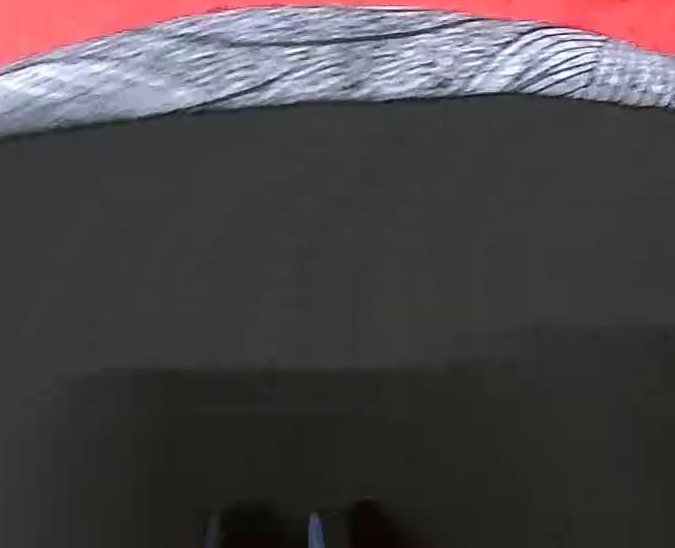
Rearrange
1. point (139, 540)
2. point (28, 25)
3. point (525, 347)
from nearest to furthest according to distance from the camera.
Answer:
point (139, 540) < point (525, 347) < point (28, 25)

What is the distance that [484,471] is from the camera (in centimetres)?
12.7

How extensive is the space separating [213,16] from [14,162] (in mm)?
68

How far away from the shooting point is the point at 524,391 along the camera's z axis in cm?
13.5

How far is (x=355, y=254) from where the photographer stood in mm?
146

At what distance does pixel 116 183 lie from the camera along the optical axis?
0.15m

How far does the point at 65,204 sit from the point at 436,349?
97mm

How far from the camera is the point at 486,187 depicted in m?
0.16

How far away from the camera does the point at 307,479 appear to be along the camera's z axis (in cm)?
12.2

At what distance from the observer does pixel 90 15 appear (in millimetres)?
202

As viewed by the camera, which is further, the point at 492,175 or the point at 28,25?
the point at 28,25

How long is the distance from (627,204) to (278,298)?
0.327 feet

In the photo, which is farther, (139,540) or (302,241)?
(302,241)

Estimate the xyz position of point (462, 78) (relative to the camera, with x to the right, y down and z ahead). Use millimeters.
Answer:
(35, -54, 164)

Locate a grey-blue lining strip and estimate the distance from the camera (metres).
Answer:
[281, 59], 0.161 metres

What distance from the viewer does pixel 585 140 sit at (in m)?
0.17

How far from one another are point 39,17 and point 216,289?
0.482 ft

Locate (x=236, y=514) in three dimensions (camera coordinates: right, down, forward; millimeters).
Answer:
(-20, 48, 117)
